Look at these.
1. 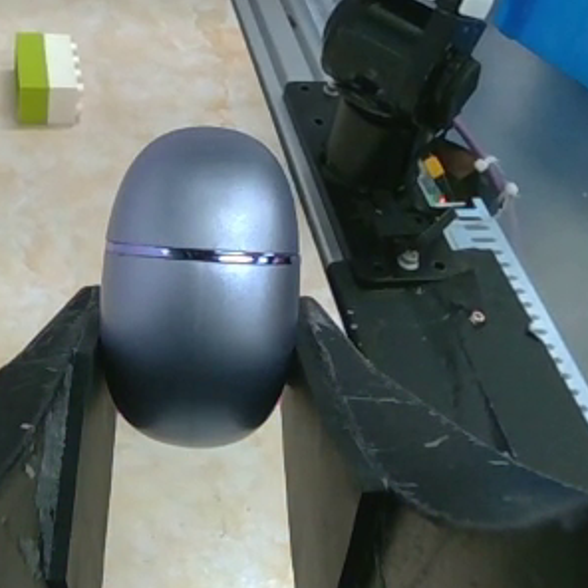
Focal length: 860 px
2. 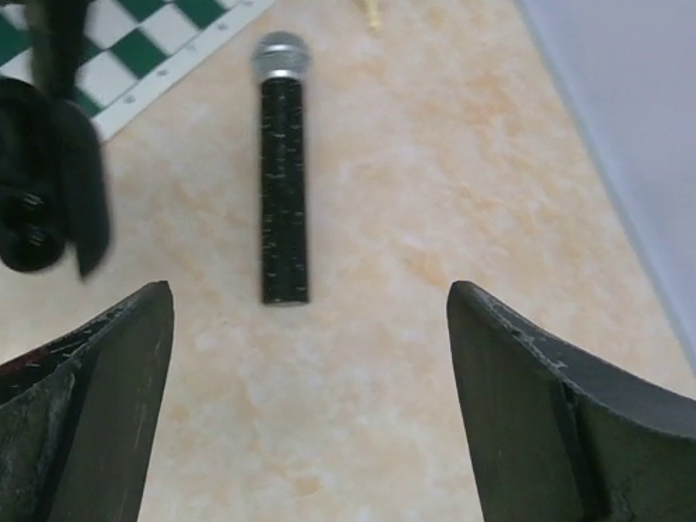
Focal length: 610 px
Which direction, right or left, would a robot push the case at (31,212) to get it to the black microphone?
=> right
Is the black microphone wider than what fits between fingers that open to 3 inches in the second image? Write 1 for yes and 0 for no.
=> 0
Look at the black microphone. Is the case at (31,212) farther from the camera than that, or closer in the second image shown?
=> closer
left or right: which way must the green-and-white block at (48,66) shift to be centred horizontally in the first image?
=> right
